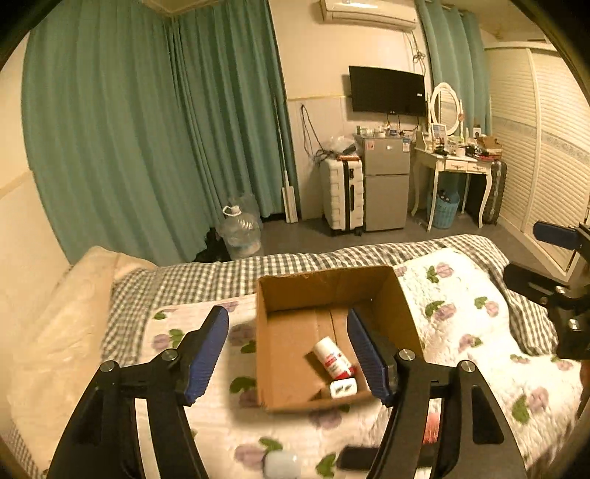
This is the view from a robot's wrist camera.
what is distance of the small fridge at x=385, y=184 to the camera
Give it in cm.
162
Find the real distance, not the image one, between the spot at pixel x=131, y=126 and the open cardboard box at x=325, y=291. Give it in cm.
148
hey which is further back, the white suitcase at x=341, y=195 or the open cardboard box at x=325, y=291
white suitcase
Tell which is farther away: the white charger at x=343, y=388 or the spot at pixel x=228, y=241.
spot at pixel x=228, y=241
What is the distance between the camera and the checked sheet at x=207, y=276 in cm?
52
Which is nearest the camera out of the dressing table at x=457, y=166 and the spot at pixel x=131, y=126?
spot at pixel x=131, y=126
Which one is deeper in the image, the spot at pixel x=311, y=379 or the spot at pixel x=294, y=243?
spot at pixel x=294, y=243
